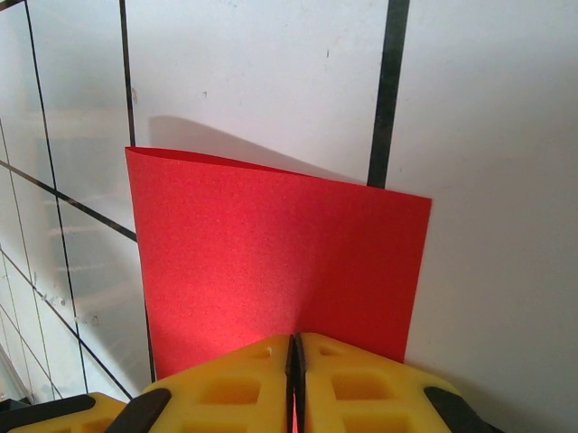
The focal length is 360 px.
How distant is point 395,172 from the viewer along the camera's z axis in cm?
6.8

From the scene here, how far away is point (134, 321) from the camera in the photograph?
0.168 meters

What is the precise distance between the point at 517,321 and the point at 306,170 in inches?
1.95

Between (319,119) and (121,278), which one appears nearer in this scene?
(319,119)

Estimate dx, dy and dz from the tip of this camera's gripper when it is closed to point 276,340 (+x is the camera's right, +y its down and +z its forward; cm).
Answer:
(-0.5, -0.6, -1.0)

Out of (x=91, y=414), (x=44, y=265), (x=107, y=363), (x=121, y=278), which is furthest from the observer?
(x=44, y=265)

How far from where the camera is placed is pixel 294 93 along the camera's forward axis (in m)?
0.079

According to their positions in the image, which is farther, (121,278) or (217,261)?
(121,278)

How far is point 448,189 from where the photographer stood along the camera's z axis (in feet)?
0.203

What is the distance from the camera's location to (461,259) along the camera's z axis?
0.206 ft

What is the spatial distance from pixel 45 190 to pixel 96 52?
0.120 metres

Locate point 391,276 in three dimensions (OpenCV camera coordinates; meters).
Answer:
(0.021, 0.011, 0.072)

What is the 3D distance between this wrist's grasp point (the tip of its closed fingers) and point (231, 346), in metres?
0.026

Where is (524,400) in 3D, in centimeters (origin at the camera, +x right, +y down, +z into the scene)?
(4.1, 3.1, 6.1)

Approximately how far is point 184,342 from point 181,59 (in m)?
0.093

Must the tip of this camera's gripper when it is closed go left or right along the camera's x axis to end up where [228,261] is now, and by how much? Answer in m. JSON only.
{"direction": "left", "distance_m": 0.019}

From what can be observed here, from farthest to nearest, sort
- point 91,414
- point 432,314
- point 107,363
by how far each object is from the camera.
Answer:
1. point 107,363
2. point 91,414
3. point 432,314

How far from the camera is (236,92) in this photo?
9.1cm

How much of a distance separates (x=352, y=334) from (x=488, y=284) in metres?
0.032

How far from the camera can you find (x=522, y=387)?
6.0 centimetres

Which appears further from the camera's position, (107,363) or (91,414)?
(107,363)

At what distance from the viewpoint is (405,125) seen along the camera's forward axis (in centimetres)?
6.5

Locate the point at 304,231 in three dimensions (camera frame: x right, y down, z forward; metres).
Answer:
(0.004, 0.003, 0.082)

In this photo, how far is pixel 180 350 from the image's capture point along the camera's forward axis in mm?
129

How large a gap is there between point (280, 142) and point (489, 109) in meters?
0.045

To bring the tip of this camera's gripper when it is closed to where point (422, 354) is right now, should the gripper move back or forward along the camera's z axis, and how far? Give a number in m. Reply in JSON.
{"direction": "back", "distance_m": 0.021}

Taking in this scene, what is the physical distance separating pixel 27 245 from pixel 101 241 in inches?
6.25
